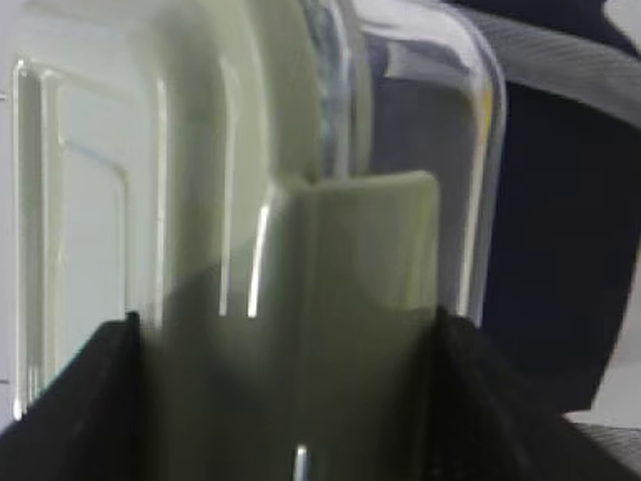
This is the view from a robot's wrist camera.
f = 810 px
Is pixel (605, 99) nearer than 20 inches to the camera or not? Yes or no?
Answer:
yes
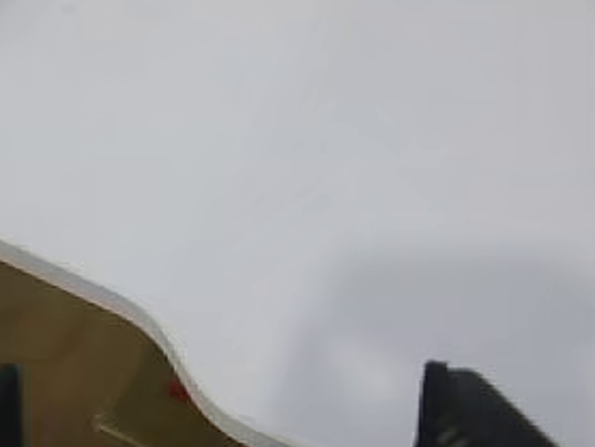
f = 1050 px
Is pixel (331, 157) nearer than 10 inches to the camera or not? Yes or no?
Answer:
no
